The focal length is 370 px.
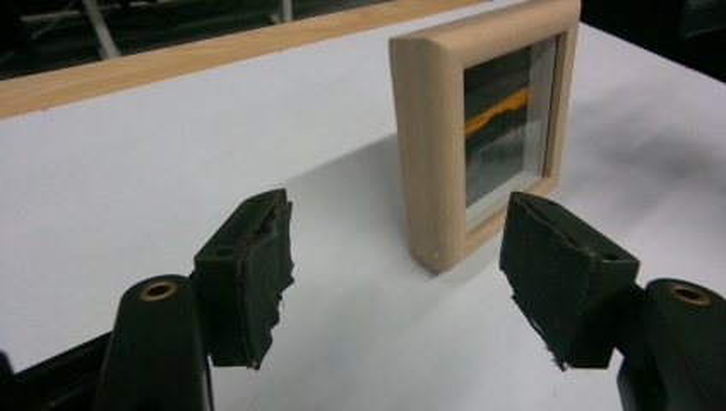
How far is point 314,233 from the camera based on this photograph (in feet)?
0.74

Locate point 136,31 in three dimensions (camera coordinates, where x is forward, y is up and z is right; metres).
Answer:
(1.620, 0.766, -0.999)

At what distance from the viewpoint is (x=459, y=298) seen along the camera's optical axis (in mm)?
206

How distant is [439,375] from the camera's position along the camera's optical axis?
0.18m

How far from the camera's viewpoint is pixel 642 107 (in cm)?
37.1

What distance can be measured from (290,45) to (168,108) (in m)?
0.18

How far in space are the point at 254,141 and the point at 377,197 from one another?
10.4 centimetres

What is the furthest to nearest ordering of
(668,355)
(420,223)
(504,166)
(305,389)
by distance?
(504,166) → (420,223) → (305,389) → (668,355)

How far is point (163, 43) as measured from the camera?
62.23 inches

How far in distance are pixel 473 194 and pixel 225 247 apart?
0.543 ft

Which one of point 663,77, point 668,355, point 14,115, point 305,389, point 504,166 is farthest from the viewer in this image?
point 663,77

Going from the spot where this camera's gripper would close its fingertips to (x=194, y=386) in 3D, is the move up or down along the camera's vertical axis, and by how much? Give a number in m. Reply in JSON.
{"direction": "down", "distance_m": 0.017}

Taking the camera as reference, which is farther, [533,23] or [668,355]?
[533,23]

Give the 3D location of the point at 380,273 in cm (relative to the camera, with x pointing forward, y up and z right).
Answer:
(21.3, -3.8, 1.0)

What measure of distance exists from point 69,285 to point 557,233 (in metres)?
0.22

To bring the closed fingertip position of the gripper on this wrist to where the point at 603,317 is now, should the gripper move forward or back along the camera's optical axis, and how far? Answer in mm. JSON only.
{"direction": "back", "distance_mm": 42}

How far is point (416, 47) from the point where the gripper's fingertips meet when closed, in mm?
85

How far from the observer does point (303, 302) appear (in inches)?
7.72

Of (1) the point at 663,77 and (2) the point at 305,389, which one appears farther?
(1) the point at 663,77

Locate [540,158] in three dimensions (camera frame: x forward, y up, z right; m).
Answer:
(0.242, 0.031, 0.116)

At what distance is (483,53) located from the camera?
0.17 metres

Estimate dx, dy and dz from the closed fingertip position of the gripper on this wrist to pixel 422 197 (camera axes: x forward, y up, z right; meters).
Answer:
(0.076, 0.012, 0.020)

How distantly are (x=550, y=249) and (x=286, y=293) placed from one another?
0.15m

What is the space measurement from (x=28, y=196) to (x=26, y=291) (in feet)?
0.23

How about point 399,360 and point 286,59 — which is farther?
point 286,59

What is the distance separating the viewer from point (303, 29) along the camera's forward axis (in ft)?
1.49

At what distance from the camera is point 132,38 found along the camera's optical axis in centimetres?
158.1
